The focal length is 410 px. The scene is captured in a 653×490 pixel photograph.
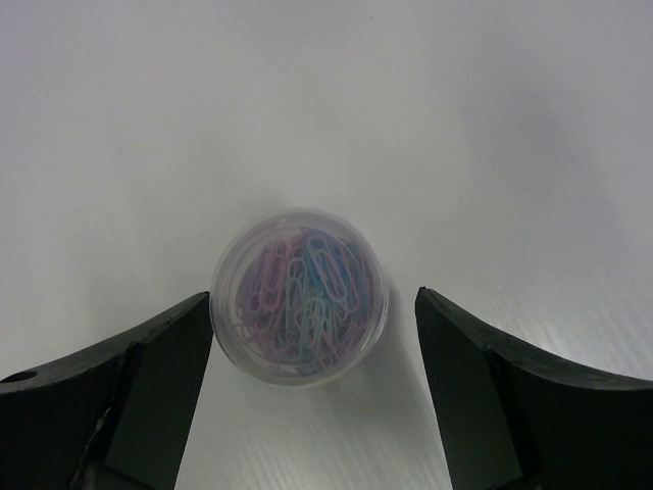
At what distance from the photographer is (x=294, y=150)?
7.72 inches

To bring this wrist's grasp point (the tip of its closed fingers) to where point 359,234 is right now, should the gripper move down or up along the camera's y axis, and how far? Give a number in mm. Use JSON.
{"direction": "up", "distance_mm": 25}

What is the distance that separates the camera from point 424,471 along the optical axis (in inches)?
6.31

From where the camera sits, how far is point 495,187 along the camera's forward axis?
0.590ft

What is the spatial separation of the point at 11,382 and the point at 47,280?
6.06 inches

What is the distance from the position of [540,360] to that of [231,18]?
0.731ft

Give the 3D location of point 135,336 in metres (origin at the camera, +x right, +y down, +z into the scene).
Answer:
(-0.048, 0.022, 0.099)

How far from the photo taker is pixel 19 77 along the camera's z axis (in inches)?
9.06

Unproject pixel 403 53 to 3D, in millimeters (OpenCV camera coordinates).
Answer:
(37, -97, 199)

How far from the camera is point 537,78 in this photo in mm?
188

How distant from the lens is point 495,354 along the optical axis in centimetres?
8.6

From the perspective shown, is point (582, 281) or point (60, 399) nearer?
point (60, 399)

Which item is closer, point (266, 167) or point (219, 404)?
point (219, 404)

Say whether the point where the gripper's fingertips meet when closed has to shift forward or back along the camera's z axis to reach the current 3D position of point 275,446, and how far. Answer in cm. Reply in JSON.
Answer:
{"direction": "forward", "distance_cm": 2.0}

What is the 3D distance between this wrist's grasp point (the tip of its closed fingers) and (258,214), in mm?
61

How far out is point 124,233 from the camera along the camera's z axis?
0.20 metres

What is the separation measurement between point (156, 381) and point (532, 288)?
14.7 centimetres

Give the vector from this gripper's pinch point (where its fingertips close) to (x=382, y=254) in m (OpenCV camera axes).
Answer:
(0.029, -0.016, 0.031)

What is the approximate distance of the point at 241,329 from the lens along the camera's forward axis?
5.41 inches

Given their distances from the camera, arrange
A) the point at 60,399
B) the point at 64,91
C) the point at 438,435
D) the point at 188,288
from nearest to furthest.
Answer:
the point at 60,399 → the point at 438,435 → the point at 188,288 → the point at 64,91

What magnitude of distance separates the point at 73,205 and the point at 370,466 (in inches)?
7.49

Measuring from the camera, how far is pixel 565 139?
0.591 feet

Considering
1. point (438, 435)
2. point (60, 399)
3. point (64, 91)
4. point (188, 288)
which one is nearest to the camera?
point (60, 399)

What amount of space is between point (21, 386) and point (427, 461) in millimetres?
145

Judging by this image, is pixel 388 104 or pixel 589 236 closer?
pixel 589 236

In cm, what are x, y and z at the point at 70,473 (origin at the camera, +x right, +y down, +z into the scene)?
(-4.5, 3.9, 6.9)

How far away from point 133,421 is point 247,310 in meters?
0.06
